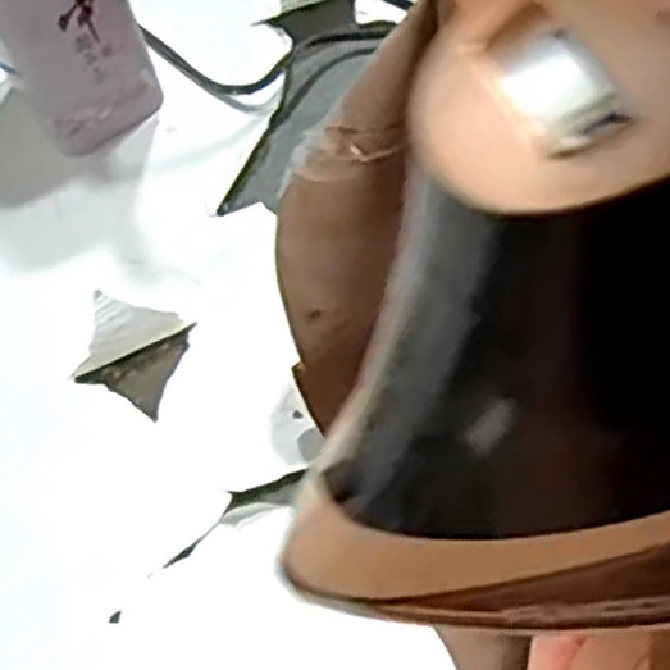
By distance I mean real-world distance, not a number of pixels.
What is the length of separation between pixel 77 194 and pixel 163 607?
7.85 inches

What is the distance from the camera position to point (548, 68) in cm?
10.2

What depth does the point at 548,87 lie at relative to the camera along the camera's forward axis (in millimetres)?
102

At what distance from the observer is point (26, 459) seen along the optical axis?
417 millimetres

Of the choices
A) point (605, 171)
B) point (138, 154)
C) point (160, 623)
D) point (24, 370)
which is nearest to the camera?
point (605, 171)

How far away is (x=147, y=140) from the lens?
482 millimetres

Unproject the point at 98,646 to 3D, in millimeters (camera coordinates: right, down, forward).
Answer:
(-87, 114, 379)

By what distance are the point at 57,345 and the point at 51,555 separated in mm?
92

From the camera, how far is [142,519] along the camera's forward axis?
40.0 cm

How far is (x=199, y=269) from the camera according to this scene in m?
0.450

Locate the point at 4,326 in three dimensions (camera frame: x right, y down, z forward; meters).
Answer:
(-0.145, -0.004, 0.448)

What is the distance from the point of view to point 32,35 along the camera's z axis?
42.2 cm

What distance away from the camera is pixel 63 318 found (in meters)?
0.447

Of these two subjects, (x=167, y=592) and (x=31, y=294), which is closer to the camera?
(x=167, y=592)

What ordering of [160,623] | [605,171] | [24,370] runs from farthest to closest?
[24,370] > [160,623] > [605,171]

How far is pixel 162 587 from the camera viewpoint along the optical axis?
387mm

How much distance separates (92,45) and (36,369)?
0.471 feet

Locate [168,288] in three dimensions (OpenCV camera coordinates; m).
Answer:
(-0.074, -0.020, 0.449)

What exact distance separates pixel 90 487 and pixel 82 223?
0.128 meters

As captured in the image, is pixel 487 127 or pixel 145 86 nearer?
pixel 487 127

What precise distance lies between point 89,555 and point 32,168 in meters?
0.193

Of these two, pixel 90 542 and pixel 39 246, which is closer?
pixel 90 542
